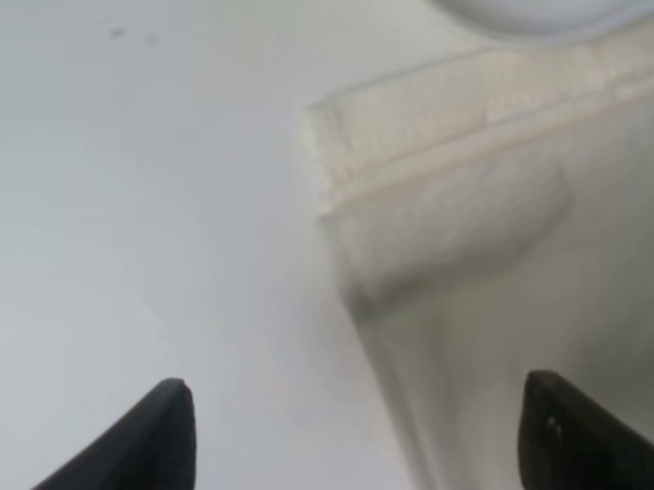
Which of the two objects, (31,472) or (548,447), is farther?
(31,472)

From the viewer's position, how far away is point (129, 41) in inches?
6.05

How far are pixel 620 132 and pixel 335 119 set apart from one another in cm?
6.7

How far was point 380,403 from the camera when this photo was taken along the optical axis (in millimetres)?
155

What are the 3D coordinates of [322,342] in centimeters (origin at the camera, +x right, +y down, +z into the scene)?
(-0.1, 2.5, 15.6)

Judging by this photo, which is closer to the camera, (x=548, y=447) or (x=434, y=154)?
(x=548, y=447)

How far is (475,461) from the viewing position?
15.4 cm

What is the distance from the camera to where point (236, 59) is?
152 mm

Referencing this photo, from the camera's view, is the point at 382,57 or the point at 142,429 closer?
the point at 142,429

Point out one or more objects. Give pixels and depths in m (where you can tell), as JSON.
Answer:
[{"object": "desk", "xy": [154, 204], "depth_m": 0.157}, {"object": "tray", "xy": [531, 15]}, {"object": "cream towel", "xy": [480, 204], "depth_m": 0.150}]

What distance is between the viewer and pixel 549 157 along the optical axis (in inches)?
5.82

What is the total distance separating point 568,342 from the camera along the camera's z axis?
0.15m

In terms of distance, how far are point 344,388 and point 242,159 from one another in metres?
0.06

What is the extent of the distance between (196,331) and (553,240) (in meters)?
0.09

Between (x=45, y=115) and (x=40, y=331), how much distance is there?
55 millimetres

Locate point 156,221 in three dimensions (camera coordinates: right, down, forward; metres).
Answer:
(-0.042, -0.005, 0.157)

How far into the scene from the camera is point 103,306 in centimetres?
16.0

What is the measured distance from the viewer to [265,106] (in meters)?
0.15
